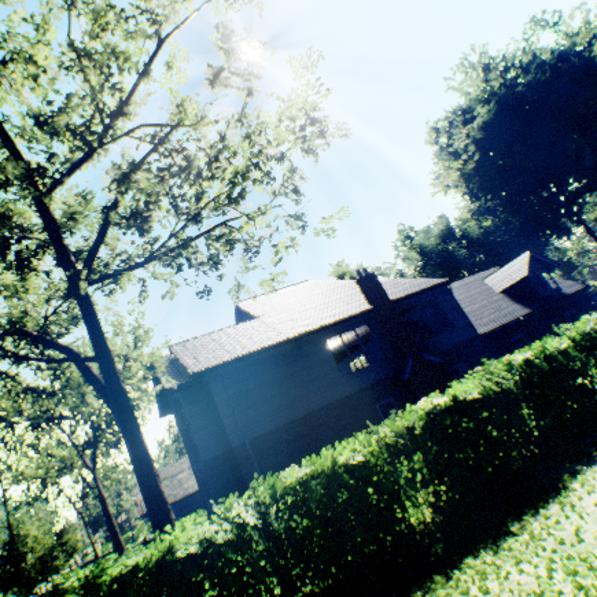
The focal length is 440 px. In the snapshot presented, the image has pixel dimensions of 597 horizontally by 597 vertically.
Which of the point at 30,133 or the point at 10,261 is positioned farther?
the point at 10,261

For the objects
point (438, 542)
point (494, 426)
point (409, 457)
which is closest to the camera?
point (438, 542)

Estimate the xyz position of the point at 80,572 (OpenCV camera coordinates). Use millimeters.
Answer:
(-17697, 21929, 35918)

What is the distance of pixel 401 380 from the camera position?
72.3ft

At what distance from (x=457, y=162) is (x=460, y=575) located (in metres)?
57.6

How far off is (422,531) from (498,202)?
5748cm

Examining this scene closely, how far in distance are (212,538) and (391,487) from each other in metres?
4.08

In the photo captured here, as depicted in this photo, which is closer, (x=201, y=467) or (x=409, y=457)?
(x=409, y=457)

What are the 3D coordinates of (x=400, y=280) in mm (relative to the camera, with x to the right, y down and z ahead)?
(6056, -1188, 27420)

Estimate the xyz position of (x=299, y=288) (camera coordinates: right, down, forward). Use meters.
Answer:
(-0.03, -0.70, 28.29)

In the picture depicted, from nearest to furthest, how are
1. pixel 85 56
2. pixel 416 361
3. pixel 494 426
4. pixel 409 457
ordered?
pixel 85 56 < pixel 409 457 < pixel 494 426 < pixel 416 361

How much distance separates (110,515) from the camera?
37403mm

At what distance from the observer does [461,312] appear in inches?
1031

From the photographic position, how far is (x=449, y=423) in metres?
11.5

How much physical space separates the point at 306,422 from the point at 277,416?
1.36 metres

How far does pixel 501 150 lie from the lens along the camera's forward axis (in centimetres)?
4732

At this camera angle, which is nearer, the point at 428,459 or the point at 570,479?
the point at 570,479

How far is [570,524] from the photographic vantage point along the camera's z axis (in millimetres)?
7775

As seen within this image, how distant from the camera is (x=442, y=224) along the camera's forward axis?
75614mm

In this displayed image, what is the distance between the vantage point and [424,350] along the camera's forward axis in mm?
23186

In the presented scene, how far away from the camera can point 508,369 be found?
498 inches

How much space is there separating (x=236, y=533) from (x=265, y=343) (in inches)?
498

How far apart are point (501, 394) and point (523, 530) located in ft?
16.9
